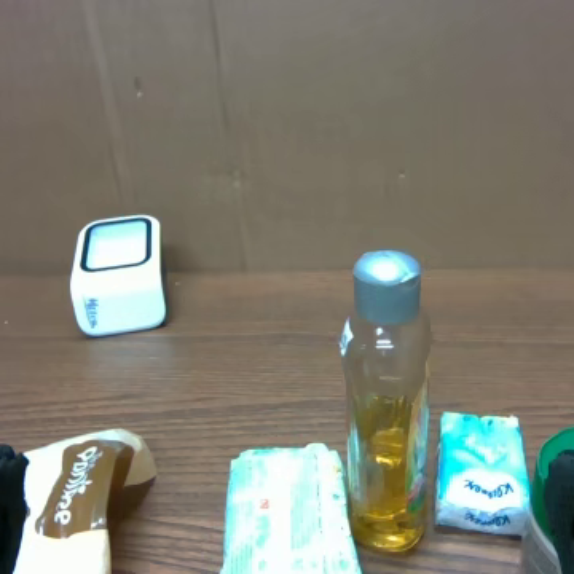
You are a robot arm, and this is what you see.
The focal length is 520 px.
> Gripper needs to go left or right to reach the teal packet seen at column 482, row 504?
Right.
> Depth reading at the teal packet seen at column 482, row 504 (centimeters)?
Around 28.6 centimeters.
